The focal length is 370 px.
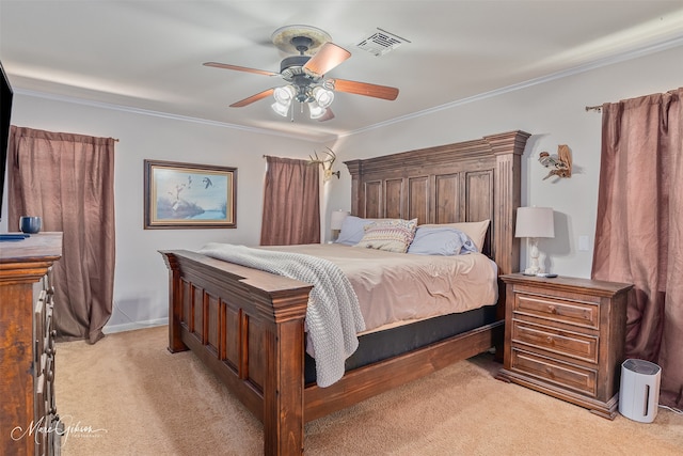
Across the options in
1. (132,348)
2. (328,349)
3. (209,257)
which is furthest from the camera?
(132,348)

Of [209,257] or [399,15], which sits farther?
[209,257]

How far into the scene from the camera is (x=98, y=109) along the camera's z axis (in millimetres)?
3904

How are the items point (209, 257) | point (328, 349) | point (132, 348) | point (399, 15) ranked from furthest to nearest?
point (132, 348), point (209, 257), point (399, 15), point (328, 349)

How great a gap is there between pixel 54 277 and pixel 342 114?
136 inches

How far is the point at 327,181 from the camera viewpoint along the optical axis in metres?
5.60

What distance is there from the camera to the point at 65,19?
89.3 inches

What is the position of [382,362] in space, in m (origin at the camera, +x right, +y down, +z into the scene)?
(0.25, 0.83, 2.26)

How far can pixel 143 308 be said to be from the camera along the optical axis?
4.21 m

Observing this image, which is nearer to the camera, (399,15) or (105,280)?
(399,15)

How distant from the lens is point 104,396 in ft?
8.31

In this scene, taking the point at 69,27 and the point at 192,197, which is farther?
the point at 192,197

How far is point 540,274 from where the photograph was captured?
9.48 feet

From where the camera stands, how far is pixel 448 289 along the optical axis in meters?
2.69

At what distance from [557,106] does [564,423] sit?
2432 mm

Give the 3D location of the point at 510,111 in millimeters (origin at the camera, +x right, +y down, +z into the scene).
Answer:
(1590, -1093, 3432)

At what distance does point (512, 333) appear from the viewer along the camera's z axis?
284 centimetres

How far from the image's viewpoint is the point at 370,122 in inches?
184

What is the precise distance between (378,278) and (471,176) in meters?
1.90

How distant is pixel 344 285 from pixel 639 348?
2.22 meters

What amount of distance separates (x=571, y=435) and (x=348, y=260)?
1.73 metres

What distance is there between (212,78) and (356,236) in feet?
7.29

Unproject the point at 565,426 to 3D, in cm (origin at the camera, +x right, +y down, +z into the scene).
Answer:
(136, 120, 221)
